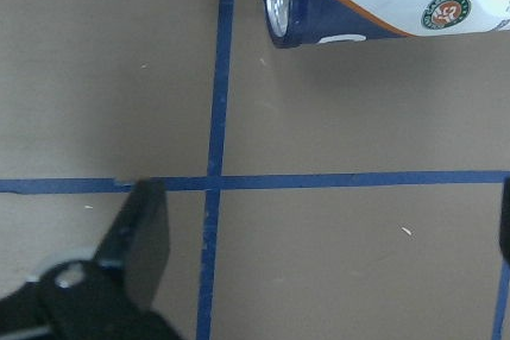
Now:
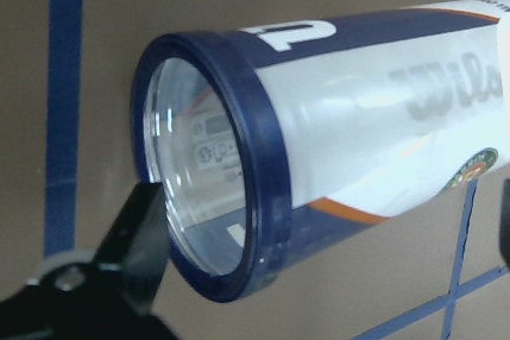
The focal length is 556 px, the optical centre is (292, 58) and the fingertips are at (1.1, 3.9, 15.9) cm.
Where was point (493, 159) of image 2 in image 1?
[467, 3]
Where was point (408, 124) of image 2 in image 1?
out of view
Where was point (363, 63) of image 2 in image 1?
out of view
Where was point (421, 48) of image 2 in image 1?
out of view
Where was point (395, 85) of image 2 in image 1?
out of view
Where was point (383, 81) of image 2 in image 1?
out of view
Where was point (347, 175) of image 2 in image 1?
out of view
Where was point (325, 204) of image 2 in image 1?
out of view
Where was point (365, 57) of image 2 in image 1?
out of view
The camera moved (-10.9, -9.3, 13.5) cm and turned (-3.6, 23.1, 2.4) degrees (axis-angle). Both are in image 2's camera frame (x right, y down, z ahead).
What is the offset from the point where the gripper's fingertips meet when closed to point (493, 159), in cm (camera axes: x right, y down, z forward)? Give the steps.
Same point in image 1: (467, 3)
Lens distortion: small
Corrected for the turn = (467, 3) rotated by (3.6, -23.1, -2.4) degrees = (235, -32)
Disparity in x = 235 - 493 = -258 px
Pixels from centre = 235 - 292 = -57 px
Depth = (focal length × move right - pixels from centre × move ahead) / disparity = (556 × (-10.9) - (-57) × 13.5) / (-258) = (-6060.4 - (-769.5)) / (-258) = -5290.9 / (-258) = 20.5 cm
Right of the camera = (x - centre x) × depth / focal length = (493 - 292) × 20.5 / 556 = 7.4 cm
Down from the camera = (y - centre y) × depth / focal length = (159 - 58) × 20.5 / 556 = 3.7 cm
From the fingertips = (right, down, depth) - fingertips = (7.4, 3.7, 20.5) - (1.1, 3.9, 15.9) = (6.3, -0.2, 4.6) cm
Between the fingers? no
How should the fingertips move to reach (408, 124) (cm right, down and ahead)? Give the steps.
Same point in image 1: out of view, so can't triangulate
Depth ≈ 16.6 cm
Right of the camera = (x - centre x) × depth / focal length = (408 - 292) × 16.6 / 556 = 3.5 cm
Down from the camera = (y - centre y) × depth / focal length = (124 - 58) × 16.6 / 556 = 2.0 cm
From the fingertips = (right, down, depth) - fingertips = (3.5, 2.0, 16.6) - (1.1, 3.9, 15.9) = (2.4, -1.9, 0.7) cm
Between the fingers? maybe
